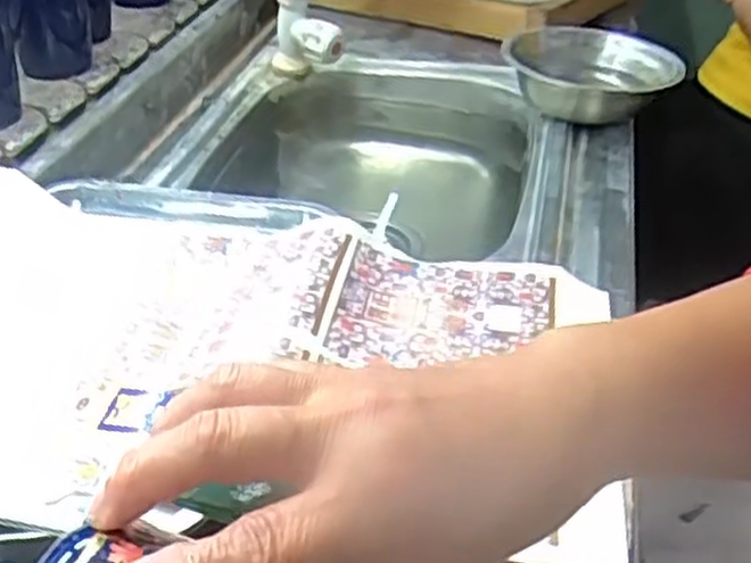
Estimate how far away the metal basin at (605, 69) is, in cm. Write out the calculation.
Edge pixels: (504, 58), (686, 67)
Real size ≈ 17.7 cm
Apparent size = √((686 − 504)² + (67 − 58)²) = 182 px
Focal length ≈ 860 px
Distance = focal length × real size ÷ apparent size = 860 × 17.7 ÷ 182 = 83.6 cm
